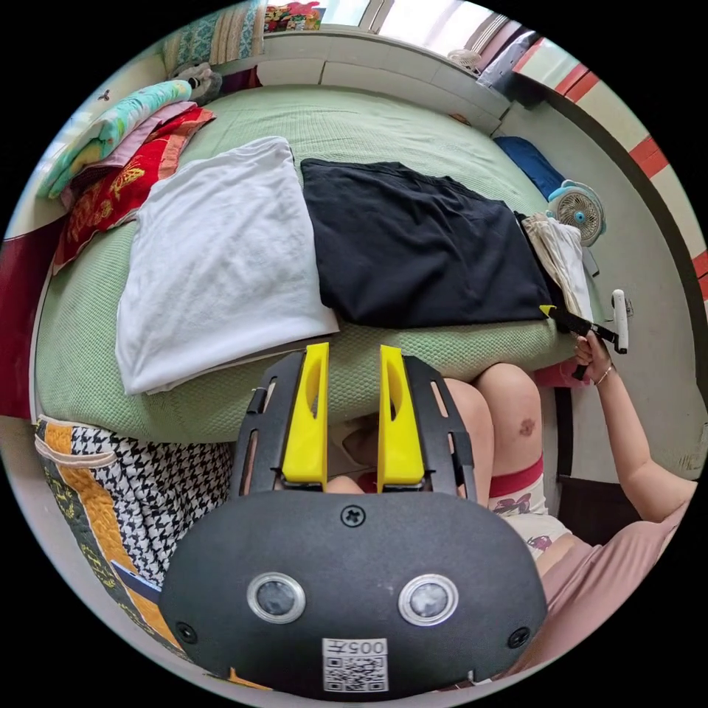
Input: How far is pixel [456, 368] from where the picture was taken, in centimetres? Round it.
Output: ~33 centimetres
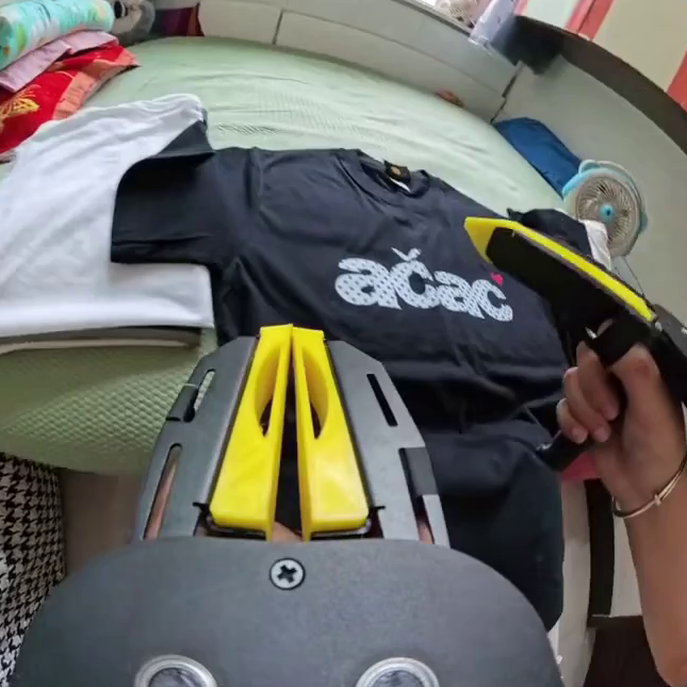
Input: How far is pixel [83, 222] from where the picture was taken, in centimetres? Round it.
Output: ~20 centimetres
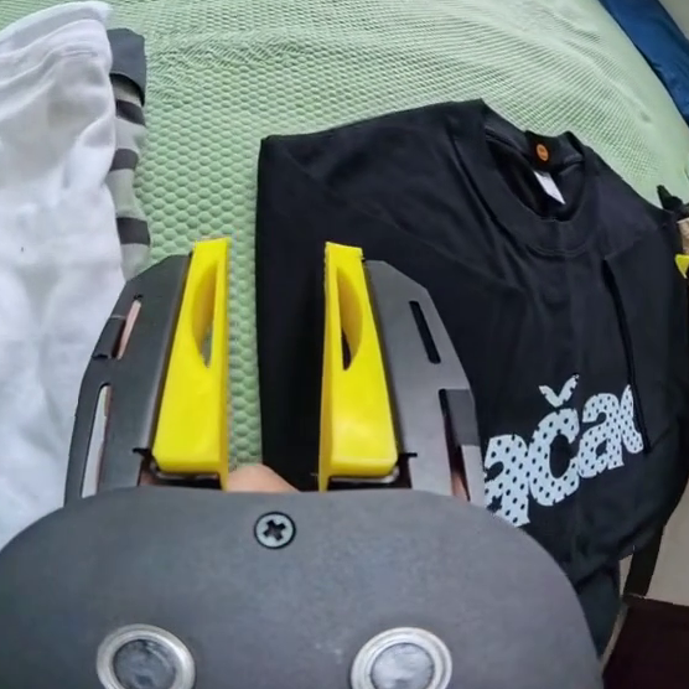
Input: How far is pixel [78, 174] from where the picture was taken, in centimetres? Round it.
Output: ~10 centimetres
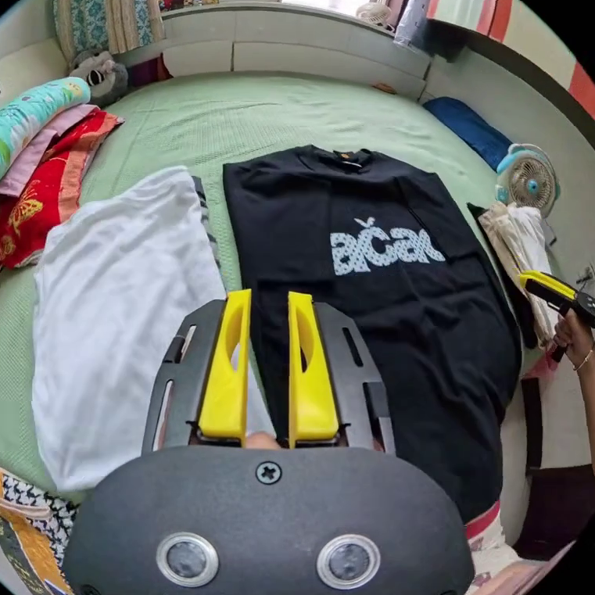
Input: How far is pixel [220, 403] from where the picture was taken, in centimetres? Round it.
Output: ~7 centimetres
